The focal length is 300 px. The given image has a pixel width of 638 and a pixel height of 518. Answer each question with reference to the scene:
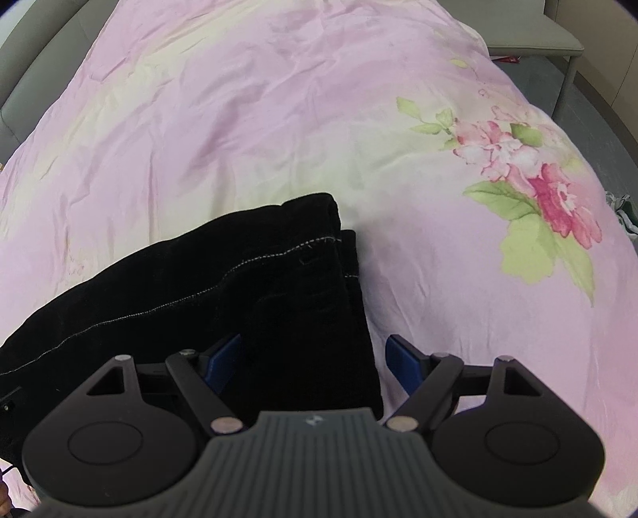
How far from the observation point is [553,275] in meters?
0.14

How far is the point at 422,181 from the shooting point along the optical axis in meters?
0.19

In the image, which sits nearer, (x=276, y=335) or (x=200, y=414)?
(x=200, y=414)

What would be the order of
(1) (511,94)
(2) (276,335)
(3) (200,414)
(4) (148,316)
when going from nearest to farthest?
1. (3) (200,414)
2. (2) (276,335)
3. (4) (148,316)
4. (1) (511,94)

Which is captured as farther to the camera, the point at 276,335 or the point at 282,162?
the point at 282,162

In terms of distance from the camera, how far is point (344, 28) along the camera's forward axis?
0.825ft

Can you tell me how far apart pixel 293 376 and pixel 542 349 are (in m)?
0.14

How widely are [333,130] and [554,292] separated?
0.651ft

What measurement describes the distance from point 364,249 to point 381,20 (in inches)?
11.06

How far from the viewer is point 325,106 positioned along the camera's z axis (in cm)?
22.9

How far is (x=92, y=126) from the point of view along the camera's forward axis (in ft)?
1.29

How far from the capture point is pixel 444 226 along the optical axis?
0.569 ft

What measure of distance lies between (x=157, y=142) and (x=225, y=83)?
4.13 inches

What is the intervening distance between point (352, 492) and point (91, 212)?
0.43 meters

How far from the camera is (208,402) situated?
6.6 centimetres

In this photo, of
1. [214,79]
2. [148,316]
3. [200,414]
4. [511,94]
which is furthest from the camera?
[214,79]

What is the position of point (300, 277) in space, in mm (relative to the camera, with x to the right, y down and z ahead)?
(-8, 5, 148)

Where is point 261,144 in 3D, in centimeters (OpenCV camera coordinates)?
(-4.7, -10.8, 24.2)

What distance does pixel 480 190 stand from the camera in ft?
0.56

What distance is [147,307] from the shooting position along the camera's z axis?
0.569 feet

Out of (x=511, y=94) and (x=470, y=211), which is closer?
(x=470, y=211)

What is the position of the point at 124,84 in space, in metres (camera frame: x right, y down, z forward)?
(-0.370, -0.357, 0.406)

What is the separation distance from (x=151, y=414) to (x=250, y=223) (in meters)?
0.12
